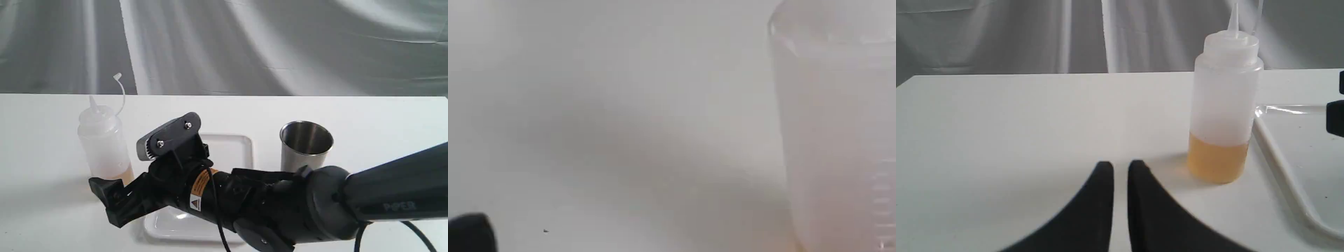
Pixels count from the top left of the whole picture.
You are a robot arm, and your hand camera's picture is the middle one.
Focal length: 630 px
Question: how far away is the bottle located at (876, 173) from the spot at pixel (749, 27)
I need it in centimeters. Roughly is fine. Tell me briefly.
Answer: Roughly 37 cm in a straight line.

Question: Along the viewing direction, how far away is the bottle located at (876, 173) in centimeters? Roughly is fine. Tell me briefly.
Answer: Somewhere near 20 cm.

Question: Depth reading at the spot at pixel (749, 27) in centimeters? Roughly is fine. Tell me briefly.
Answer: Depth: 55 cm.

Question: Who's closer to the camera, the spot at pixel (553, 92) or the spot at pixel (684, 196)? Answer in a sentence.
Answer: The nearer one is the spot at pixel (684, 196).

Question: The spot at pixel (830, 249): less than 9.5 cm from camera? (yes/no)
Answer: no

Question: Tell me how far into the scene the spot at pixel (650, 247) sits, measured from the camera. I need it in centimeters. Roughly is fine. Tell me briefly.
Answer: 34 cm.

